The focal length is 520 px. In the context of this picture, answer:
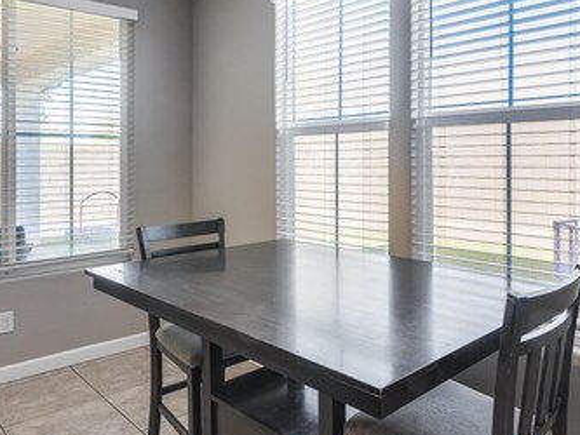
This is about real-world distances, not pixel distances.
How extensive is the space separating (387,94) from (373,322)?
4.44 ft

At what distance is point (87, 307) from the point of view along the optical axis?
138 inches

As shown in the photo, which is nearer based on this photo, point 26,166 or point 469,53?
point 469,53

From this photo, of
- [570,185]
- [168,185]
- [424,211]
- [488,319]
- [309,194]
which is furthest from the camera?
[168,185]

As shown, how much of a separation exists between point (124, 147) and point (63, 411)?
1.65 meters

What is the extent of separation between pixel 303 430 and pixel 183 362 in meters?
0.58

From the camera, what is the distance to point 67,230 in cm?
341

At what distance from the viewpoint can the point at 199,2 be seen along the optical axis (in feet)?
12.1

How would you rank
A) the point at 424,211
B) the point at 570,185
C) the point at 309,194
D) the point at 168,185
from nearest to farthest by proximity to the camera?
the point at 570,185 → the point at 424,211 → the point at 309,194 → the point at 168,185

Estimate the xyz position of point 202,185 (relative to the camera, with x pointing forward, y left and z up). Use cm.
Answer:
(378, 62, 25)

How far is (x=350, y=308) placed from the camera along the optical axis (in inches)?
61.2

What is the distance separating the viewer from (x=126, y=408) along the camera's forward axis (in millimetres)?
2842

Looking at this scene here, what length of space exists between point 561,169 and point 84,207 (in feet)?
9.30

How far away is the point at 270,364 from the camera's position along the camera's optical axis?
1283 millimetres

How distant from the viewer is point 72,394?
3.03 m

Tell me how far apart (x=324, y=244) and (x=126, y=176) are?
5.15ft

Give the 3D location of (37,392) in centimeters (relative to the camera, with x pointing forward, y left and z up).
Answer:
(307, 138, -95)

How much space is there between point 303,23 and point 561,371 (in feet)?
7.19

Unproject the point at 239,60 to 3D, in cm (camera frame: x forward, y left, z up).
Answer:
(334, 33, 104)

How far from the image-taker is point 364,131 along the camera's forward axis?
8.44 feet

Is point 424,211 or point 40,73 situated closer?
point 424,211

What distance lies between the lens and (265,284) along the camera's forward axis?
187 cm
